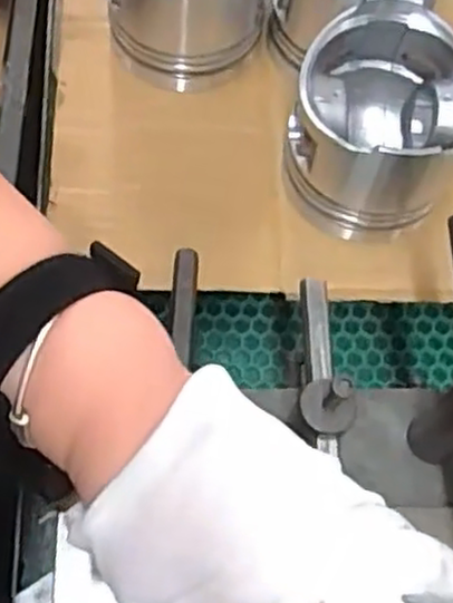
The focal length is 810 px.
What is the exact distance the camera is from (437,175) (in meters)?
0.41

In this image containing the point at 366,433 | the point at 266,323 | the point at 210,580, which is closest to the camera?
the point at 210,580

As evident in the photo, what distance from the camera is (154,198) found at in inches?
17.24

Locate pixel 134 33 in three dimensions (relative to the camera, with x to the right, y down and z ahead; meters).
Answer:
(-0.051, -0.149, 0.447)

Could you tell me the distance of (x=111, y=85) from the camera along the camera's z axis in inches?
18.65

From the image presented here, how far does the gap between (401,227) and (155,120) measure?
15.3 cm

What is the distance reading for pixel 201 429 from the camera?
0.27 m

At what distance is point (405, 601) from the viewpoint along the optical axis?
0.820ft

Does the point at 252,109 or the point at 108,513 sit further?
the point at 252,109

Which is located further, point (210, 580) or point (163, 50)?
point (163, 50)

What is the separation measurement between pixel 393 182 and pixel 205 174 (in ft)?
0.34

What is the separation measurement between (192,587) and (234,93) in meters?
0.31

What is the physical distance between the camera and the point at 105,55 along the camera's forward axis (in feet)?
1.57

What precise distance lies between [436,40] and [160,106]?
0.16 metres

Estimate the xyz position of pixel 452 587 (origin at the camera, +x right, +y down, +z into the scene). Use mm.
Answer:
(69, 87, 254)

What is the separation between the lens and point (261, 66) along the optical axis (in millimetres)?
476

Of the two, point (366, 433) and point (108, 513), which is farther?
point (366, 433)

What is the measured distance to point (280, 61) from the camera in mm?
480

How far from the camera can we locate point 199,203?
0.44 meters

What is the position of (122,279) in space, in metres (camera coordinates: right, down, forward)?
(-0.038, -0.008, 0.293)

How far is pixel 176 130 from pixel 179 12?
0.243 ft

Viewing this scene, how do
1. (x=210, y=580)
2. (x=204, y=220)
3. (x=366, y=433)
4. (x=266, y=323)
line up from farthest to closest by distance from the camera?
(x=266, y=323)
(x=204, y=220)
(x=366, y=433)
(x=210, y=580)

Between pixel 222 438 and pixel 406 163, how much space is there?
19.9 cm
